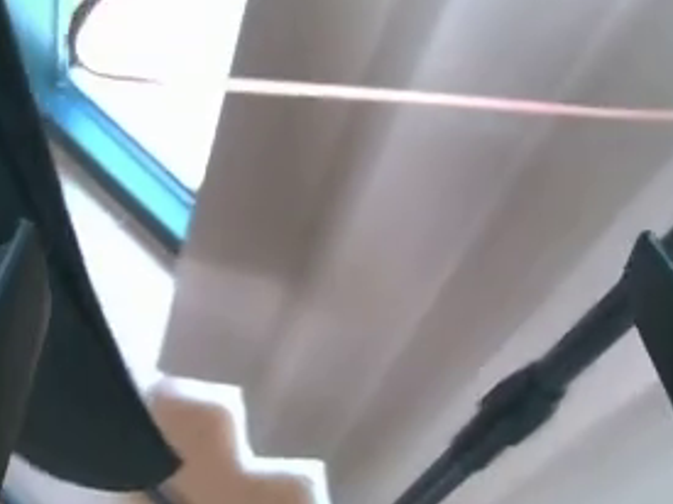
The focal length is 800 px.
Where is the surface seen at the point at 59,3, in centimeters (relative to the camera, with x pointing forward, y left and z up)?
(137.3, 48.3, 43.2)

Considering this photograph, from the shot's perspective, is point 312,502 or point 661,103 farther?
point 312,502

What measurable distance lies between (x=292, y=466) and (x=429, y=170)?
65.5 cm

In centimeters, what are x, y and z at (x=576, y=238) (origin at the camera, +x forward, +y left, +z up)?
(65.7, -19.3, 1.0)

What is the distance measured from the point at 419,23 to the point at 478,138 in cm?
11.6

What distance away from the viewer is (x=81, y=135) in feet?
4.746

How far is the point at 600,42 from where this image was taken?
2.050ft

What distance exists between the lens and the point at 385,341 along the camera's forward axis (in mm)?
965

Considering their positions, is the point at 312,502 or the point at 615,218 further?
the point at 312,502

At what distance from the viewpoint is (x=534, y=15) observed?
0.621m

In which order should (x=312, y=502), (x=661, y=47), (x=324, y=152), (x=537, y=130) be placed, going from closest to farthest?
(x=661, y=47), (x=537, y=130), (x=324, y=152), (x=312, y=502)

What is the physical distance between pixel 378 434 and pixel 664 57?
2.027ft

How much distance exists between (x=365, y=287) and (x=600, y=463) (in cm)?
30.3

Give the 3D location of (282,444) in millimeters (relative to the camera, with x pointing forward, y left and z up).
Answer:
(1175, 82, -291)

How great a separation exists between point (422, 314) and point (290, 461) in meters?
0.432

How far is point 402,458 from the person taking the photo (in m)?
0.969

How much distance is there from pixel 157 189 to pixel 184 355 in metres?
0.372

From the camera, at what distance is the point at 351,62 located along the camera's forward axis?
0.782 m

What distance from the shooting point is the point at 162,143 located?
1.436m

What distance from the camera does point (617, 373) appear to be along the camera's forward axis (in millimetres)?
744

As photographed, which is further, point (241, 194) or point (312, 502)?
point (312, 502)

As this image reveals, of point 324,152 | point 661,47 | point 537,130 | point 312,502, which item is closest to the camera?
point 661,47

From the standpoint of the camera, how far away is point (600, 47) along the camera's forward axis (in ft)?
2.052
